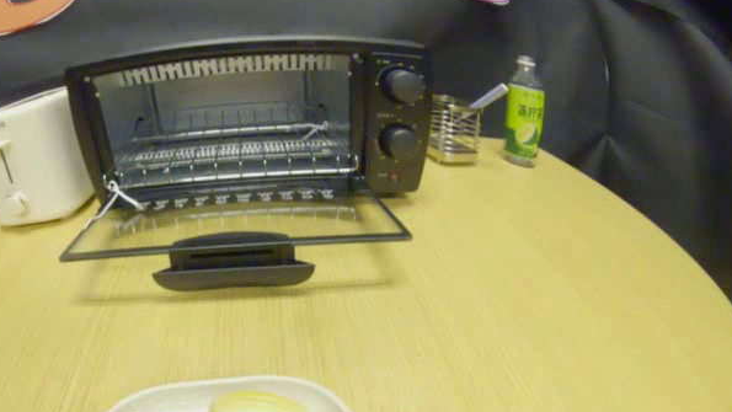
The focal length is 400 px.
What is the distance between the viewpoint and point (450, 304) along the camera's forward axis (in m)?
0.27

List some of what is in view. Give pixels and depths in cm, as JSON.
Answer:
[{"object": "round wooden desk", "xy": [538, 337], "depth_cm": 24.9}]

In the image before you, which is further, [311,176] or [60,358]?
[311,176]

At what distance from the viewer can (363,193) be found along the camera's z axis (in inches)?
14.79

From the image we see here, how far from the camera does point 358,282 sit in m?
0.29

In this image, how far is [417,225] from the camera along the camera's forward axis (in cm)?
38.7

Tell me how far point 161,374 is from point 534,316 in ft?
0.84

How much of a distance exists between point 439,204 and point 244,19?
1.704 ft

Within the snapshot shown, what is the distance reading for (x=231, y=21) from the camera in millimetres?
641

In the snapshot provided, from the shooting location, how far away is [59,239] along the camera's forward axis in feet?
1.05

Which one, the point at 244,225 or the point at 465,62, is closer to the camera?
the point at 244,225

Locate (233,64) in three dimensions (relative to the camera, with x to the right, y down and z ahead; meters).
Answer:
(-0.102, -0.148, 0.323)

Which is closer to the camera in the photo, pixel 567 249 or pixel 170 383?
pixel 170 383

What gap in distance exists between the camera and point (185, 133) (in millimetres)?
506

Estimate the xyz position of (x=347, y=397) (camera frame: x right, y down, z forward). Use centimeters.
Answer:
(-0.4, 11.1, 18.5)

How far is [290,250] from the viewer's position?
0.855 feet

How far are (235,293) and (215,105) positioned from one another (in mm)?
369

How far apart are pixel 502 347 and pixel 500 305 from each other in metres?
0.05
